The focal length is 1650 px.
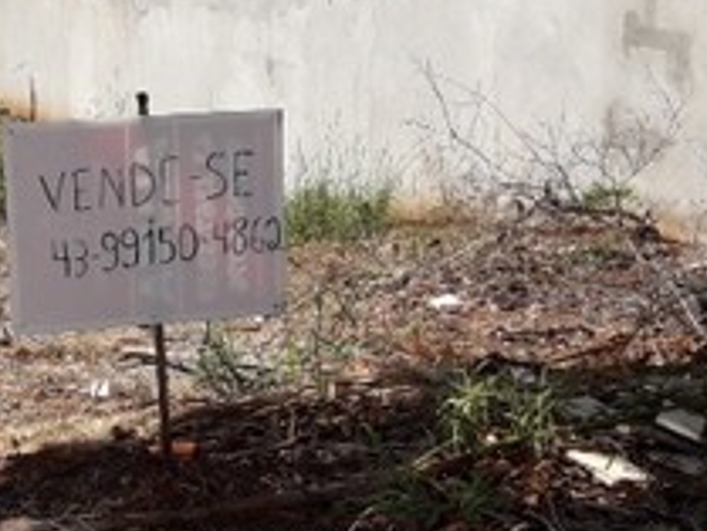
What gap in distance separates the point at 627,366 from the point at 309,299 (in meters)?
1.89

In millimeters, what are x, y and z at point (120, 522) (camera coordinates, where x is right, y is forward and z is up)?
(-588, 4130, -650)

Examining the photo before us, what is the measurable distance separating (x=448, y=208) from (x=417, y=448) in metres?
4.88

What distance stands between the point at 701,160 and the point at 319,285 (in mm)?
1951

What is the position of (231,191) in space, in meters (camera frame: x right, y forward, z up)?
(-0.32, 4.30, 0.19)

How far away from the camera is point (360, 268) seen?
7730 millimetres

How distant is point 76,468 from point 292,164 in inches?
261

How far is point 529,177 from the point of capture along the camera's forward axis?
899 cm

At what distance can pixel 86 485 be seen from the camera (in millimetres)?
4485

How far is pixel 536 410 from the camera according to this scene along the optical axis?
14.7 ft

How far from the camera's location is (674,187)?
823cm

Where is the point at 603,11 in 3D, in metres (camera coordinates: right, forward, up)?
(1.23, 8.41, 1.27)

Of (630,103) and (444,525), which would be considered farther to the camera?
(630,103)

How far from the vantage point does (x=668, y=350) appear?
6.02 metres

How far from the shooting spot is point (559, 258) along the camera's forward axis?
7387 mm

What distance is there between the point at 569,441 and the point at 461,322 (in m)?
2.02

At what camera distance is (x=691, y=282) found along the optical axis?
685 cm

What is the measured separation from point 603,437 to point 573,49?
4267mm

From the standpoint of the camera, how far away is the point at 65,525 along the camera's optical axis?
4105mm
